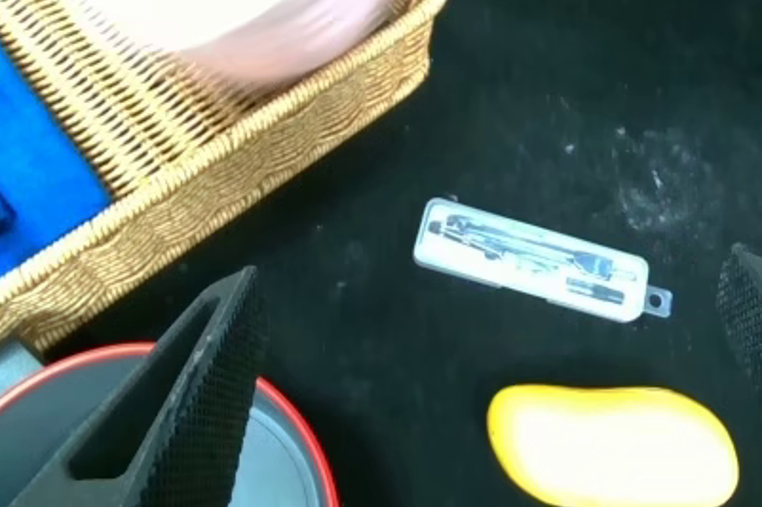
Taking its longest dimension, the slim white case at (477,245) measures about 144 mm.
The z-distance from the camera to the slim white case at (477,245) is 324 mm.
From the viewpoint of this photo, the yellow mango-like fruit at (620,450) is 272 mm away.
